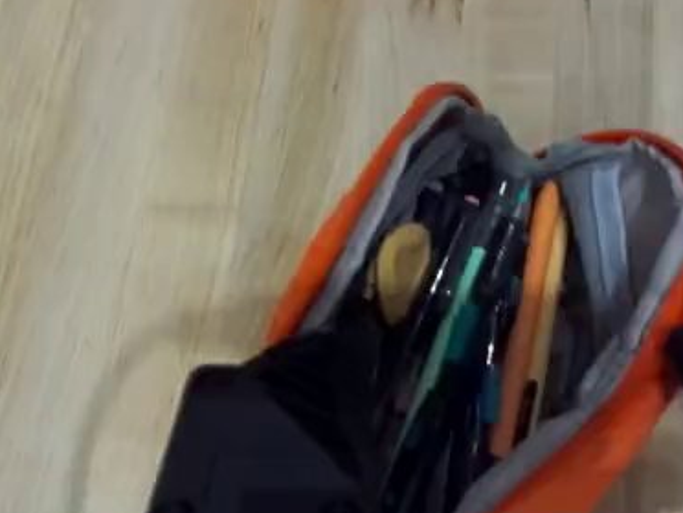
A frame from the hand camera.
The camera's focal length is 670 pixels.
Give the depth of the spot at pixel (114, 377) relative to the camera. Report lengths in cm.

28.9 cm

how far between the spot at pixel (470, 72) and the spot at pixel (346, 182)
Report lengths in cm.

8.0 cm

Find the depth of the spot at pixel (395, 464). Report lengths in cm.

23.8 cm

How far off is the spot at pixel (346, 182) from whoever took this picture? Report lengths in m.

0.307 m

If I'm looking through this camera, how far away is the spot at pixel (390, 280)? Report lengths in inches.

9.7 in

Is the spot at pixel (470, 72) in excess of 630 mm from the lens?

no

